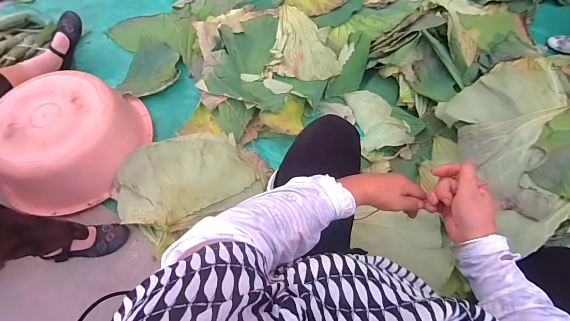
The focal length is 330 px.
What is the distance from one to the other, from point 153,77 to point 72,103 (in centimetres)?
29.9

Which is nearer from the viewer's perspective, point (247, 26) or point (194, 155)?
point (194, 155)

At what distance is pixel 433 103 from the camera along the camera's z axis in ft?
3.481

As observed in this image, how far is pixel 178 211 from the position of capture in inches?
33.80

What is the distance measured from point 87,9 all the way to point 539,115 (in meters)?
1.663

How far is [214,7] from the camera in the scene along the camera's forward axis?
1.372m

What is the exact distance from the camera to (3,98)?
36.68 inches

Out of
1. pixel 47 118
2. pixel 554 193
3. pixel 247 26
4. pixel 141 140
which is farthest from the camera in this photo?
pixel 247 26

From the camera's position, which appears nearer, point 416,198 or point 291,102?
point 416,198

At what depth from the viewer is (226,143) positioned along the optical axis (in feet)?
3.359

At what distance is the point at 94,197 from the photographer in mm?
951

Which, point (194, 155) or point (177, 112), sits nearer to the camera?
point (194, 155)

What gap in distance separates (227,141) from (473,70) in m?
0.805

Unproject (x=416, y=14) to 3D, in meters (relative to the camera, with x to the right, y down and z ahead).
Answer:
(0.443, -0.490, 1.106)

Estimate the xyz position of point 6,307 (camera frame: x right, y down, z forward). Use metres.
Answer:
(-0.683, 0.359, 0.806)

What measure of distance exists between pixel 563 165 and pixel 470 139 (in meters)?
0.200

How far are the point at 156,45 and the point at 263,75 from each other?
507mm

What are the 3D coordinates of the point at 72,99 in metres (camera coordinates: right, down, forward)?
(-0.604, -0.174, 0.933)

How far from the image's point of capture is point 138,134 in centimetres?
104.1

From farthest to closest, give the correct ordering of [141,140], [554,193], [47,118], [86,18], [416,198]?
[86,18] → [141,140] → [47,118] → [554,193] → [416,198]

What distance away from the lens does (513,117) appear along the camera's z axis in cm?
83.8

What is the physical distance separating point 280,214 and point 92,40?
1273mm

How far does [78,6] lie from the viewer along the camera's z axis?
1400 millimetres
